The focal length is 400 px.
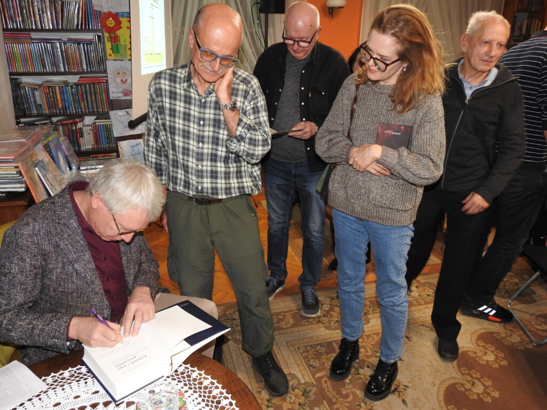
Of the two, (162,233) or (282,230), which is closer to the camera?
(282,230)

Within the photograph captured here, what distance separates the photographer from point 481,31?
1.77 m

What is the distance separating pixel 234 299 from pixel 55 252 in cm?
154

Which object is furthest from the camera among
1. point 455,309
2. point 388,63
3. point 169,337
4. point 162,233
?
point 162,233

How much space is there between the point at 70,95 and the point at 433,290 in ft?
12.4

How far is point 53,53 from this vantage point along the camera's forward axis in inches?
151

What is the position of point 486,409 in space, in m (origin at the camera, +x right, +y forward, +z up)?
(0.97, 1.83, -0.94)

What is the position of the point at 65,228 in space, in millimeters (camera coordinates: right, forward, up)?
(-643, 1236, -74)

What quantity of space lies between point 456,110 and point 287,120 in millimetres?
854

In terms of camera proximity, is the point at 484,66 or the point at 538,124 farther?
the point at 538,124

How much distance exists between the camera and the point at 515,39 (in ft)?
18.7

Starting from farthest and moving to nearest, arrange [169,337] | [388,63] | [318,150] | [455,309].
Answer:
[455,309]
[318,150]
[388,63]
[169,337]

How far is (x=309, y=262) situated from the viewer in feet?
7.87

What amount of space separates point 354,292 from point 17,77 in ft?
12.8

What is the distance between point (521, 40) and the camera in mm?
5762

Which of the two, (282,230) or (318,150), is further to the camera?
(282,230)

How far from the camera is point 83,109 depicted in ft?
13.4

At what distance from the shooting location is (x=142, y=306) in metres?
1.25

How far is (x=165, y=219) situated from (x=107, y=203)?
0.63 meters

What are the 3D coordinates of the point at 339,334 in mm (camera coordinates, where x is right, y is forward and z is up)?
(380, 2301, -749)

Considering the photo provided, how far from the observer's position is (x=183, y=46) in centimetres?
495

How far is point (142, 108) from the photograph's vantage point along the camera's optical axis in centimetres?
329

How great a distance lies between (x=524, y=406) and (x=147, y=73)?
322 centimetres
